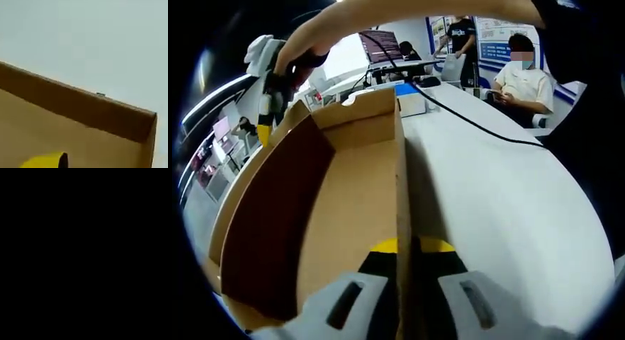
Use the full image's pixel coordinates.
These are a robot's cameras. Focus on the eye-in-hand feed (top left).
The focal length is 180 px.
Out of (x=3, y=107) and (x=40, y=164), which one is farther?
(x=3, y=107)

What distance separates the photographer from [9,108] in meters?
0.198

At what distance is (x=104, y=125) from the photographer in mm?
177

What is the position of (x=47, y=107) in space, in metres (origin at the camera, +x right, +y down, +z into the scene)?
(-0.040, 0.025, 0.192)

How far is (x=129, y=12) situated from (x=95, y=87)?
0.226 metres

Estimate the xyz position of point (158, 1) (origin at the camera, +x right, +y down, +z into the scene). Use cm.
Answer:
(19.2, -22.2, 41.3)

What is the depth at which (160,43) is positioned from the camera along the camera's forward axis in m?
0.310

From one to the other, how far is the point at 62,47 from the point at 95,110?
0.191 m

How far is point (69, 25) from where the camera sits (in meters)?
0.370

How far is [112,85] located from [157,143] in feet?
0.353

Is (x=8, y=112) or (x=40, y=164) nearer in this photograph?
(x=40, y=164)

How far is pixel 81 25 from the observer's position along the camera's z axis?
0.365m

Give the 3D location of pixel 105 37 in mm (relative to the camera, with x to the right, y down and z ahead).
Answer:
(40, -90, 335)

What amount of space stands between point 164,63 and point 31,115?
0.223m

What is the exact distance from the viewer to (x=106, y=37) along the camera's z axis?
33.4 centimetres

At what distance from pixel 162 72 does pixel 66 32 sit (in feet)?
0.668

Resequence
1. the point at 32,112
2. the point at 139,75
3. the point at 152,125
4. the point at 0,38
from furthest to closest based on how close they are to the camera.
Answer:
the point at 0,38 → the point at 139,75 → the point at 32,112 → the point at 152,125

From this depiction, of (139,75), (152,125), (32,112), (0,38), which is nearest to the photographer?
(152,125)

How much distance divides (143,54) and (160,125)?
0.439ft

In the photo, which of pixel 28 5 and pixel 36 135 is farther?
pixel 28 5

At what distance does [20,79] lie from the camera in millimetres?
195

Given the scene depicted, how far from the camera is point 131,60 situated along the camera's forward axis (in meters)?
0.292

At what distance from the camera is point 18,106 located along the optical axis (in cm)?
19.9
